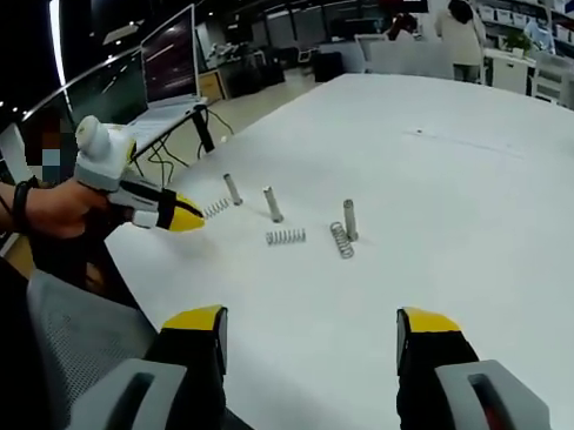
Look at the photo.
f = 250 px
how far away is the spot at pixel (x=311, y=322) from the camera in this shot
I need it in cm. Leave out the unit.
24
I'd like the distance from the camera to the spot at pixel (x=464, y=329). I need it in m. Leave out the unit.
0.18
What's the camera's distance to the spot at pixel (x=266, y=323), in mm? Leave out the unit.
248
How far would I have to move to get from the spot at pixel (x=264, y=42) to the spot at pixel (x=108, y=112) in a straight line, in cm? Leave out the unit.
374
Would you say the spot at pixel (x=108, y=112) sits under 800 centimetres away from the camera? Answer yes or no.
Yes.
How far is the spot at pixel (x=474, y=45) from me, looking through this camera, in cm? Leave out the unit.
139
